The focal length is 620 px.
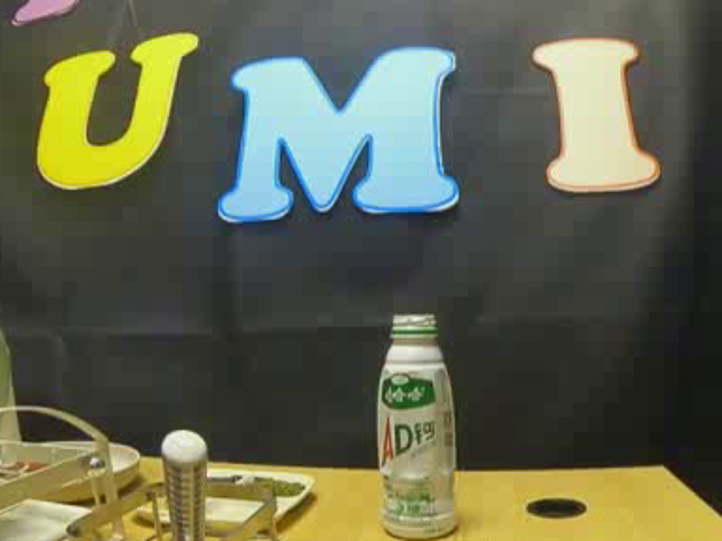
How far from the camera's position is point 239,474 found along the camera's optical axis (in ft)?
2.070

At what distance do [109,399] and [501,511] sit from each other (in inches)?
25.00

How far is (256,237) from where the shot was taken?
0.884 m

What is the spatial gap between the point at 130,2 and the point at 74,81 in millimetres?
200

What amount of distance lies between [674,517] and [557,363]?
35.7 cm

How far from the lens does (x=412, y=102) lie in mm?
884

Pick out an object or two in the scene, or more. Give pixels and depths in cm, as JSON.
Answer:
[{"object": "bottle", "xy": [418, 429], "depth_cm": 45.5}, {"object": "spoon", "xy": [183, 493], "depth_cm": 18.0}]

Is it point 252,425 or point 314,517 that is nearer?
point 314,517

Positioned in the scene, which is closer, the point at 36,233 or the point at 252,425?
the point at 252,425

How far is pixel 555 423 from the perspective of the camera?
0.762 m

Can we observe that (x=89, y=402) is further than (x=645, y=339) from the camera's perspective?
Yes

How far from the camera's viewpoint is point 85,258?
924 millimetres

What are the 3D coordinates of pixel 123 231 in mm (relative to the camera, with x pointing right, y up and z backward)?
(-375, 80, -921)

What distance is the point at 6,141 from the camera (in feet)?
3.264

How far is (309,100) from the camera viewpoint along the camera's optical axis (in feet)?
2.988

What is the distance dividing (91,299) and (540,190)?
69.7 cm

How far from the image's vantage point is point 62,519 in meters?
0.435

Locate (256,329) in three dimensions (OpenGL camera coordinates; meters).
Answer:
(-0.149, -0.091, -0.860)
